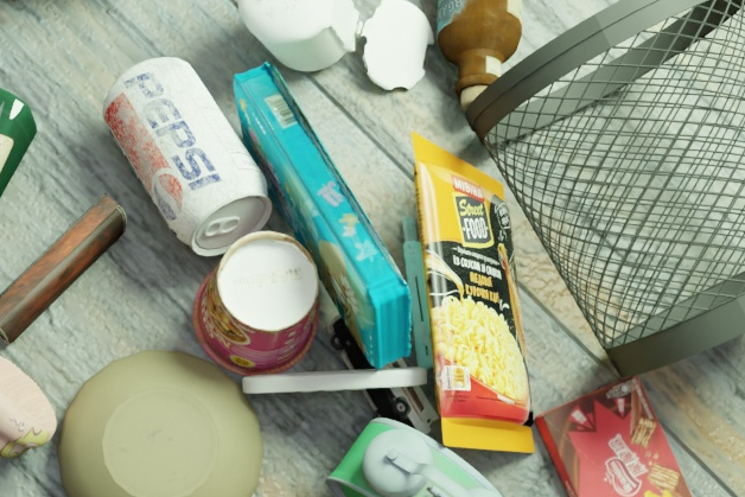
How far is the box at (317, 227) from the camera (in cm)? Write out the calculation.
Edge pixels: (242, 72), (408, 356)
Real size ≈ 23.4 cm
Apparent size = √((408 − 242)² + (356 − 72)²) = 329 px
Focal length ≈ 1090 px
Depth = focal length × real size / apparent size = 1090 × 23.4 / 329 = 77.5 cm
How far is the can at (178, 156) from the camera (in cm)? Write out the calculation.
Edge pixels: (130, 67), (239, 238)
Real size ≈ 14.8 cm
Apparent size = √((239 − 130)² + (238 − 67)²) = 203 px
Depth = focal length × real size / apparent size = 1090 × 14.8 / 203 = 79.5 cm
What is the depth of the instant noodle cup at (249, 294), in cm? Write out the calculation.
Edge pixels: (257, 231), (257, 374)
Real size ≈ 10.4 cm
Apparent size = 374 − 231 = 143 px
Depth = focal length × real size / apparent size = 1090 × 10.4 / 143 = 79.3 cm
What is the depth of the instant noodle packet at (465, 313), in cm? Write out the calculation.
Edge pixels: (453, 154), (483, 449)
Real size ≈ 21.9 cm
Apparent size = √((483 − 453)² + (449 − 154)²) = 297 px
Depth = focal length × real size / apparent size = 1090 × 21.9 / 297 = 80.4 cm
